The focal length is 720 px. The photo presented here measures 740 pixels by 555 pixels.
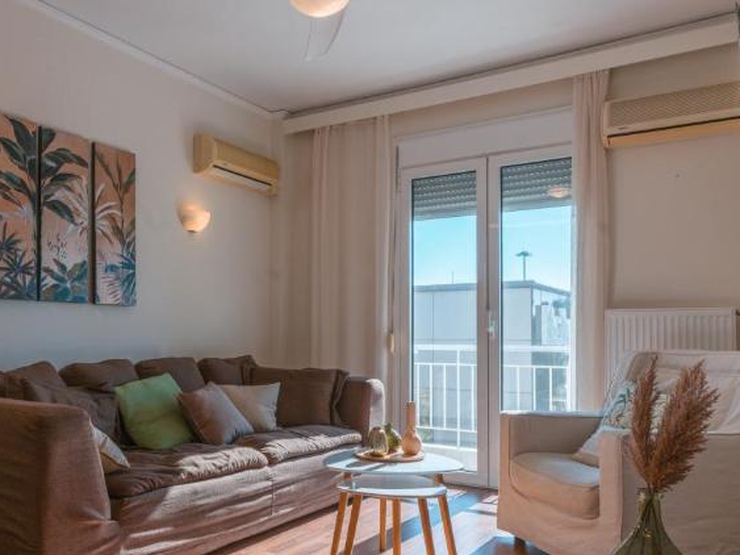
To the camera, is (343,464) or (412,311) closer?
(343,464)

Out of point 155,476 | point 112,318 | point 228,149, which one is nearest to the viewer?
point 155,476

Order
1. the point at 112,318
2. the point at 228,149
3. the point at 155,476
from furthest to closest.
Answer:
the point at 228,149, the point at 112,318, the point at 155,476

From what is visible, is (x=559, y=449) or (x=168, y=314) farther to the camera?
(x=168, y=314)

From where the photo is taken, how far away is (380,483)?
2.94m

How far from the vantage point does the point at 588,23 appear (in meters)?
4.45

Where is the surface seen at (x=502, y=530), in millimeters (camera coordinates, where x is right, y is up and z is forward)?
(626, -1233, 3588)

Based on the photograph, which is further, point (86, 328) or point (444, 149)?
point (444, 149)

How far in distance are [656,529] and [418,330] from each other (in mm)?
2973

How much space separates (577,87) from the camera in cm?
485

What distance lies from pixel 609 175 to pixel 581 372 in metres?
1.25

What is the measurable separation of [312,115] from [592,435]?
130 inches

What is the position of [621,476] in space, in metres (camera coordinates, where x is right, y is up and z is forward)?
(0.96, -0.78, 2.95)

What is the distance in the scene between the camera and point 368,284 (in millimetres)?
5492

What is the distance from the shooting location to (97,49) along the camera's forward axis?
13.8 ft

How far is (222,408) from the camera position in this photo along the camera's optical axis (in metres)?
3.90

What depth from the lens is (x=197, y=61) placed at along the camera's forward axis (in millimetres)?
4752

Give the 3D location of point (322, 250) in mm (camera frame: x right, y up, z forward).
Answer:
(-391, 208, 5627)

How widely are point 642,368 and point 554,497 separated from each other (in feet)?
3.18

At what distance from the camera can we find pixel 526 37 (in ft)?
15.1

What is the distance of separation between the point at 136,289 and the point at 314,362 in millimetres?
1690

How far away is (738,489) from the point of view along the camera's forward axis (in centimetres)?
312

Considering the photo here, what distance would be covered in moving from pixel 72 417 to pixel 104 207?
1.97 meters
